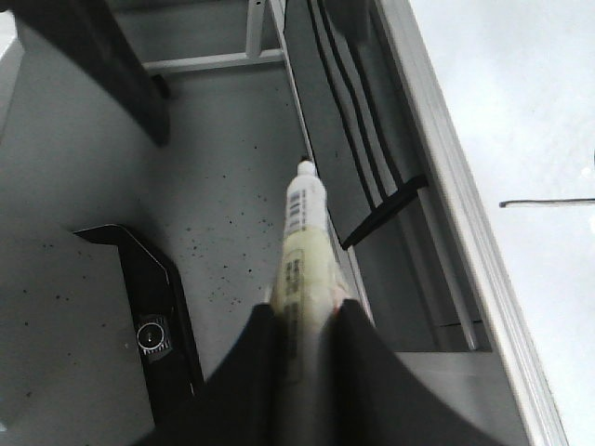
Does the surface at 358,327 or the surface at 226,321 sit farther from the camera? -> The surface at 226,321
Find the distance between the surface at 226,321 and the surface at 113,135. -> Approximately 0.543 metres
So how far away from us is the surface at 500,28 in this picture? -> Approximately 0.284 metres
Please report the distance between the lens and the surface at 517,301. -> Approximately 0.273 metres
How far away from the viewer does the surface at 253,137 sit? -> Approximately 1.191 metres
